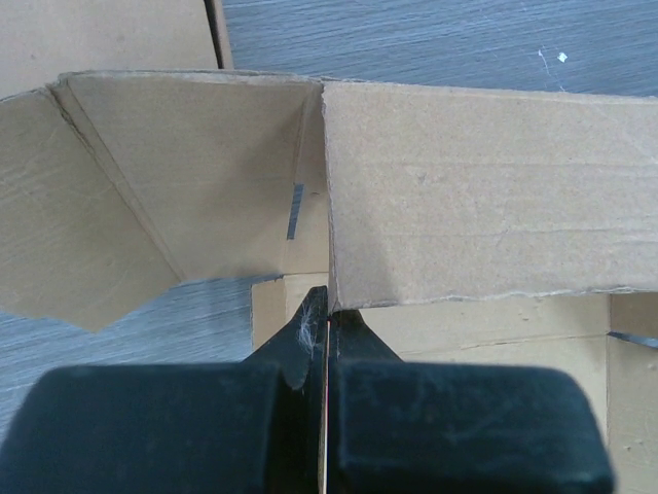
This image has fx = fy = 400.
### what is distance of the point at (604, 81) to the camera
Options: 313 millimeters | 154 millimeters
313 millimeters

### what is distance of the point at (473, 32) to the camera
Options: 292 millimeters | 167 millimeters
292 millimeters

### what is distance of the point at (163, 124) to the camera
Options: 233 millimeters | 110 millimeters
110 millimeters

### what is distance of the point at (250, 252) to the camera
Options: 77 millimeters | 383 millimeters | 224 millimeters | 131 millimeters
224 millimeters

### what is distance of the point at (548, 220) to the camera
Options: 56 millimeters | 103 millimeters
103 millimeters

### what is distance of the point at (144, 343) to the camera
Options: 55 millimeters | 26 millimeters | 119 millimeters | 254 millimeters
254 millimeters

